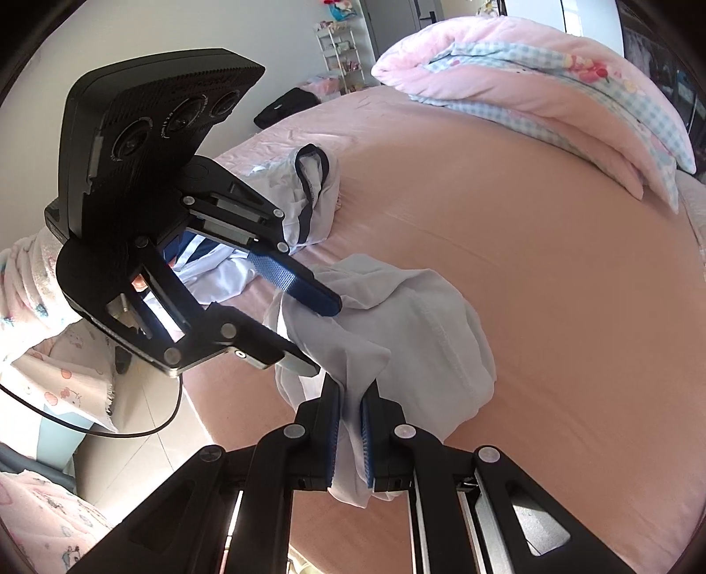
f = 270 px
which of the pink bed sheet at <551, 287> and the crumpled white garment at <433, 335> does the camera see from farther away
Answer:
Farther: the pink bed sheet
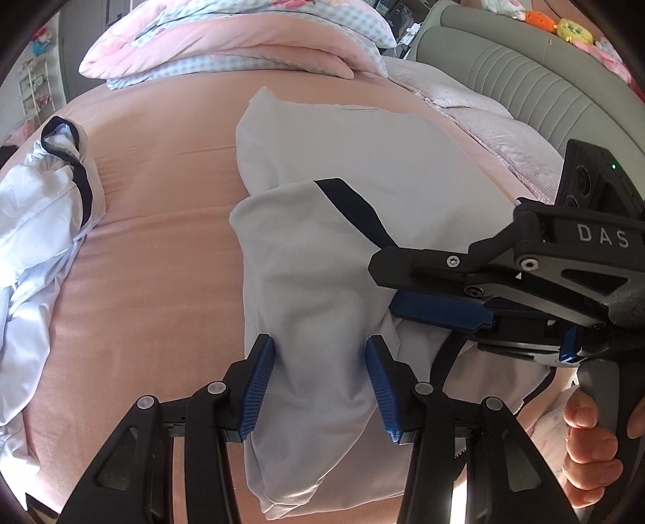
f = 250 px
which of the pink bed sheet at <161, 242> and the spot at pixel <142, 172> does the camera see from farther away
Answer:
Farther: the spot at pixel <142, 172>
